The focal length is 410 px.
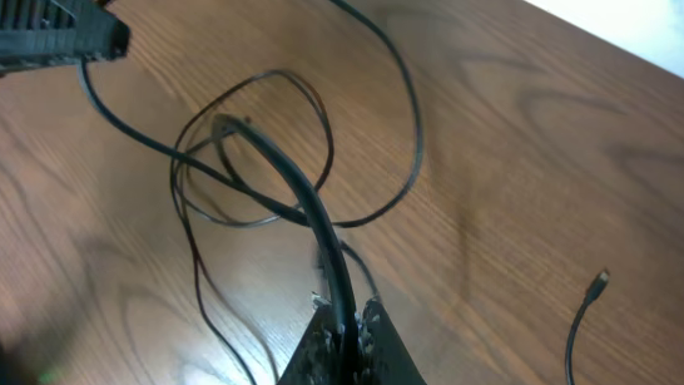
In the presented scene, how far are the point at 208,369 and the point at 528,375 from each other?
325mm

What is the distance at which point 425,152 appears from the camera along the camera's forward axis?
0.450 metres

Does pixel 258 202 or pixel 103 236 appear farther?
pixel 103 236

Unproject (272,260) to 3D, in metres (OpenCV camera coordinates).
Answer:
(-0.078, 0.076, 0.455)

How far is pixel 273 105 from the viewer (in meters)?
0.507

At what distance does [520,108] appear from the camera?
440mm

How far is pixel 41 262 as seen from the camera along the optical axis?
521 mm

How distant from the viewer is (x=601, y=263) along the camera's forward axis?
0.384 m

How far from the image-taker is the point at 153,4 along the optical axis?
0.598m

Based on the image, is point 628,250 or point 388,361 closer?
point 388,361

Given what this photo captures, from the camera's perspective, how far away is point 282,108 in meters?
0.504

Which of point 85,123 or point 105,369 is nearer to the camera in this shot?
point 105,369

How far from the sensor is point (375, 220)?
0.442 meters

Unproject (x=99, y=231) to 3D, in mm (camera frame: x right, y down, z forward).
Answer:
(-308, 49, 514)

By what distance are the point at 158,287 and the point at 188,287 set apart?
0.040 m

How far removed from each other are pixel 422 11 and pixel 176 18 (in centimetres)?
34.8

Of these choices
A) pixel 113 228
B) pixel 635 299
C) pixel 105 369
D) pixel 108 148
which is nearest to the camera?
pixel 635 299

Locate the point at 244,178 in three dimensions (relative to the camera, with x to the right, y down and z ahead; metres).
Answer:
(-0.116, -0.016, 0.489)

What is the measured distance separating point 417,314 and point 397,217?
0.332ft

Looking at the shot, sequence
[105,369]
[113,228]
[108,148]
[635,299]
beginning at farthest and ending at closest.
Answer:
[108,148] → [113,228] → [105,369] → [635,299]

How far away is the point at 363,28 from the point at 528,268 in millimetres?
340

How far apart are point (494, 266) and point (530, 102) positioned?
0.601ft

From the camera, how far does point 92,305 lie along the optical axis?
48.9 cm
